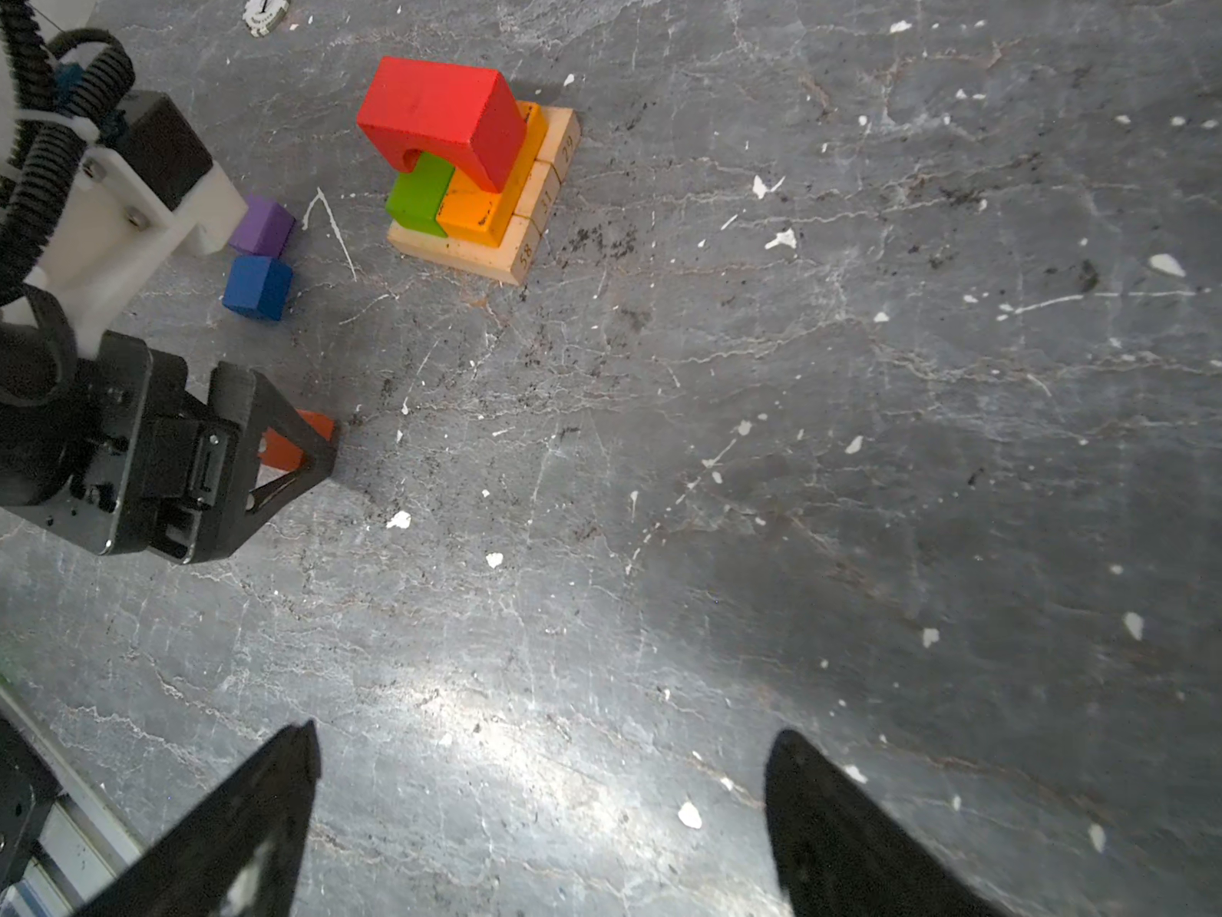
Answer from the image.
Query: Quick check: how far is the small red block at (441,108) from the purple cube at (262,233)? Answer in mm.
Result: Approx. 148 millimetres.
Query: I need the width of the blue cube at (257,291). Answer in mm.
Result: Approx. 33 millimetres.
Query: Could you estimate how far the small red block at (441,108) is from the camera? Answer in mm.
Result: Approx. 202 millimetres.
